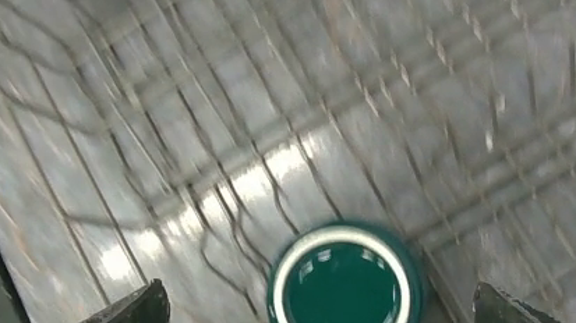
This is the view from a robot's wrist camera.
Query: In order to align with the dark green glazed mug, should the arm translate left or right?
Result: The lateral correction needed for the dark green glazed mug is to the right.
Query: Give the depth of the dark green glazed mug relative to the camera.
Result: From the viewpoint of this photo, the dark green glazed mug is 10.9 inches away.
